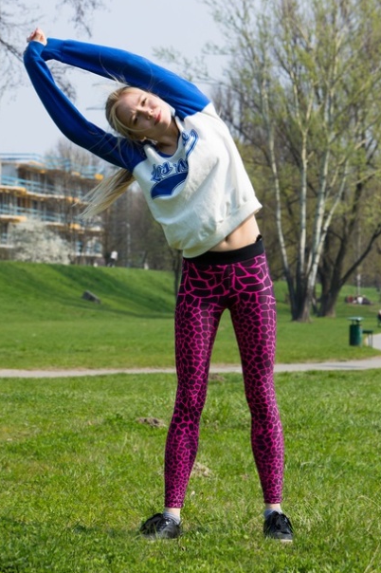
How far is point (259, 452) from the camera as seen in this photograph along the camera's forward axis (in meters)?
4.35

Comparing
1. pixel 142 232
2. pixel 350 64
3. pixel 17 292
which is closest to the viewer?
pixel 350 64

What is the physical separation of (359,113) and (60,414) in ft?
111

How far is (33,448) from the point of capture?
22.0 ft

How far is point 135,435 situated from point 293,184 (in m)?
39.9

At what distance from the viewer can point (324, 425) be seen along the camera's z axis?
306 inches

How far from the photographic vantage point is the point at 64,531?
4.14m

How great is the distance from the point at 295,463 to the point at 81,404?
4114mm

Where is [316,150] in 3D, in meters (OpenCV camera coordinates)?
(5.82, -6.30, 41.80)

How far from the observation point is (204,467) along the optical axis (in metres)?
6.02

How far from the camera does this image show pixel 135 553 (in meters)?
3.82

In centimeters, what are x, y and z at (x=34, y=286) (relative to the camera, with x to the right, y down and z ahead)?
(-880, -3, 5078)

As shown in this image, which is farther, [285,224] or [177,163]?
[285,224]

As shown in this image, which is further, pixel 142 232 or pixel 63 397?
pixel 142 232

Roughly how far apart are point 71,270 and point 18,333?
30584 millimetres

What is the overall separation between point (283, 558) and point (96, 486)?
73.2 inches

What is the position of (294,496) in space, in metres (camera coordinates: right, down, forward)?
(0.60, 1.21, 5.18)

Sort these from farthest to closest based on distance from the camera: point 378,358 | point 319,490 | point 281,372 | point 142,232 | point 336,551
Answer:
1. point 142,232
2. point 378,358
3. point 281,372
4. point 319,490
5. point 336,551

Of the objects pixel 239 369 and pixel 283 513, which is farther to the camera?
pixel 239 369

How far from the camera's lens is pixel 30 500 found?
4.98 meters

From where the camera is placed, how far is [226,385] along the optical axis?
1339 cm

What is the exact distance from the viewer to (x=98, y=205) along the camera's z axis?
4.49 m

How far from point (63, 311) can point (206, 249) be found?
3994 cm
